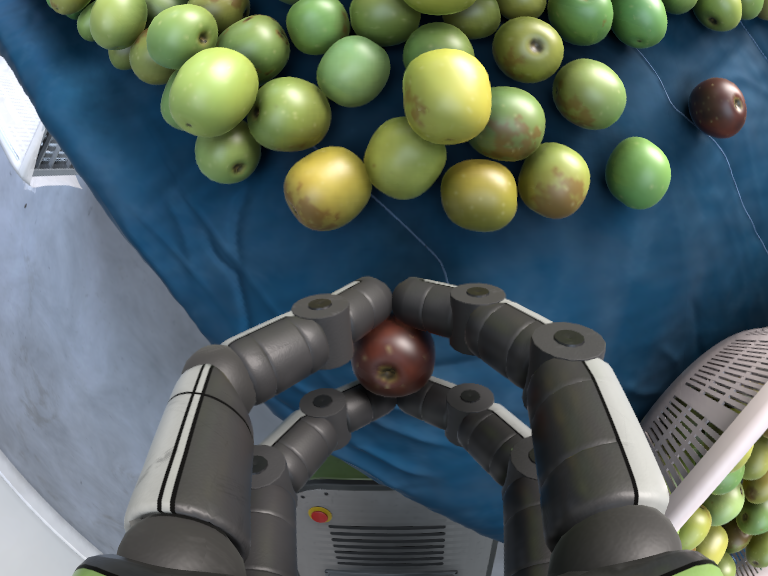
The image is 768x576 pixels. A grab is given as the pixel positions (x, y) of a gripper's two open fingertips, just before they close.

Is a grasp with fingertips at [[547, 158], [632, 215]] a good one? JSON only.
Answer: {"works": false, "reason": "blocked"}

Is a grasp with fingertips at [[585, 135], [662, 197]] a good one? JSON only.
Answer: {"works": true}

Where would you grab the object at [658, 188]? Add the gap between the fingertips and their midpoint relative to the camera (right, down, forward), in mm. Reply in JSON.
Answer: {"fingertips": [[615, 115], [627, 229]], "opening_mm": 53, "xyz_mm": [109, -53, 147]}

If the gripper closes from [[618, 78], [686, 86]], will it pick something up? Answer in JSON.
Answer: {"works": false, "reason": "finger_hits_object"}

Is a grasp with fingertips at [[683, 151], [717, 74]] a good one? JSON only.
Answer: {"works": true}

